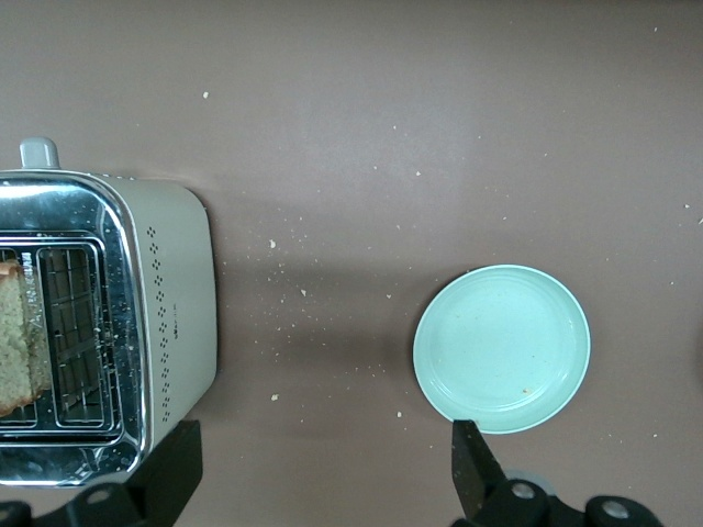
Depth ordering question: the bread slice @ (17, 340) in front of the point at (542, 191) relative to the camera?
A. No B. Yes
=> B. Yes
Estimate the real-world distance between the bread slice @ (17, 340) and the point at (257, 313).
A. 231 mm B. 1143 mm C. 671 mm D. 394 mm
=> A. 231 mm
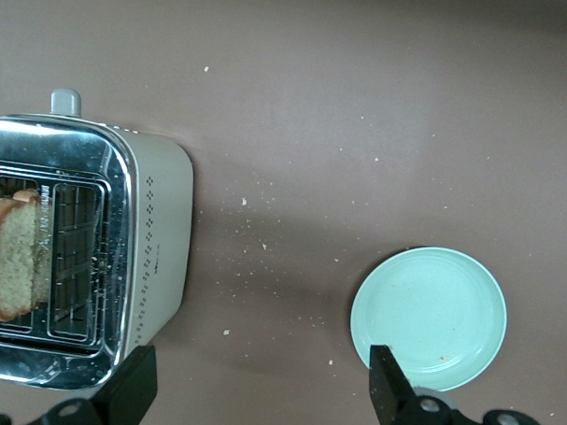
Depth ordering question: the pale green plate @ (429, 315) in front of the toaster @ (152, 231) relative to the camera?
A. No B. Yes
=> A. No
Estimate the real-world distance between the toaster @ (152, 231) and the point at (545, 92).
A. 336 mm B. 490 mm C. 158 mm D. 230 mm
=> B. 490 mm
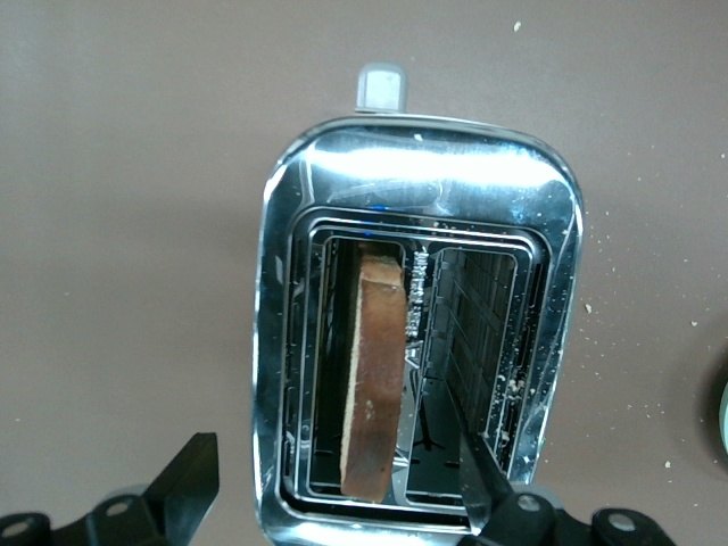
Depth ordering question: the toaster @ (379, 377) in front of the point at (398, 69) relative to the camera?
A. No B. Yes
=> B. Yes
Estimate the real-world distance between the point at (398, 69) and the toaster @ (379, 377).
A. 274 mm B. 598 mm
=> A. 274 mm
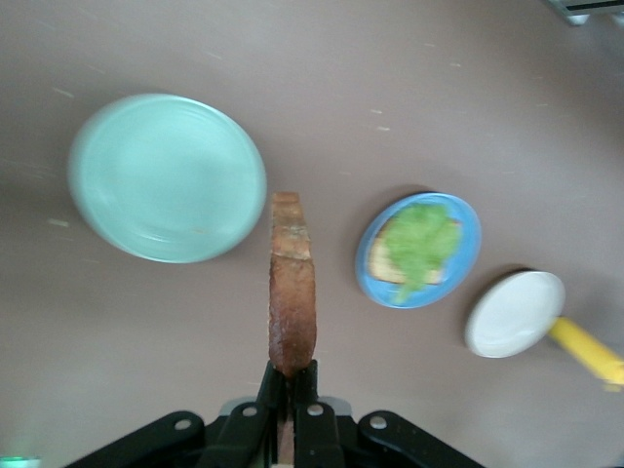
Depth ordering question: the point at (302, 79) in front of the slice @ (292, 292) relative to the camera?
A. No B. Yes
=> A. No
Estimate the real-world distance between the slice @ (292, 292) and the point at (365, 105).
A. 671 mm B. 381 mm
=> B. 381 mm
